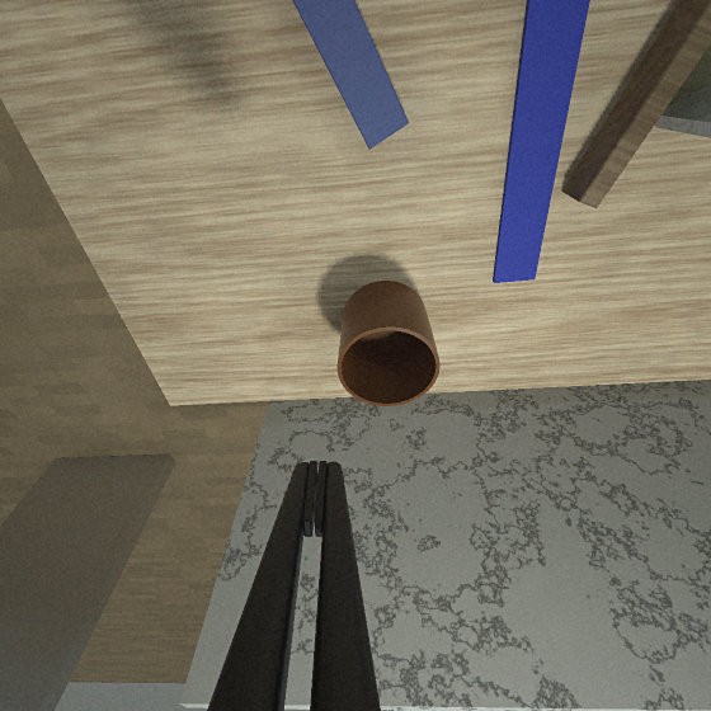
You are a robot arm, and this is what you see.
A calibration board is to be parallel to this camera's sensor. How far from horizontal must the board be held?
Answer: 37°
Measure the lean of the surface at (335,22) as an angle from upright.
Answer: 90°
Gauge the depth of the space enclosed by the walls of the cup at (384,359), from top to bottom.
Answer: 6.3 cm
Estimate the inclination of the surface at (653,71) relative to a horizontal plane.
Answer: 90°
